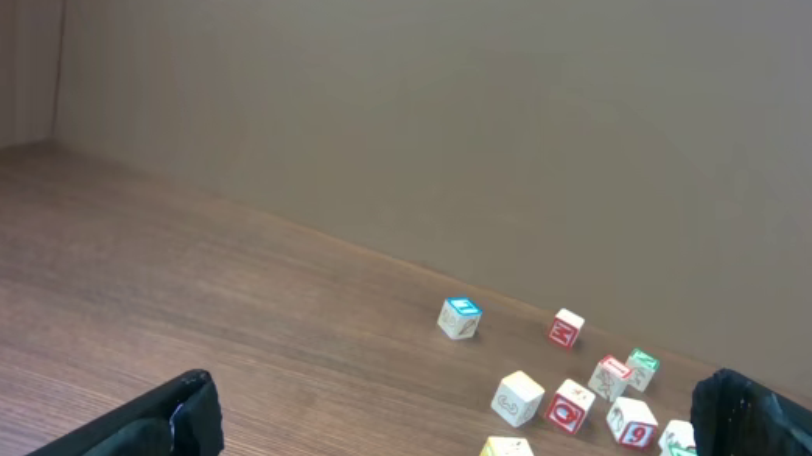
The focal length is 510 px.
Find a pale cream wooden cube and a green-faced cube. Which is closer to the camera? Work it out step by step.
Pale cream wooden cube: at (517, 400), depth ≈ 42.4 cm
Green-faced cube: at (641, 363), depth ≈ 54.6 cm
Depths: 42.4 < 54.6
Answer: pale cream wooden cube
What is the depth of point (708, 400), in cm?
9.5
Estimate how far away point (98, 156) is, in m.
0.638
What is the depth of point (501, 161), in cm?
60.7
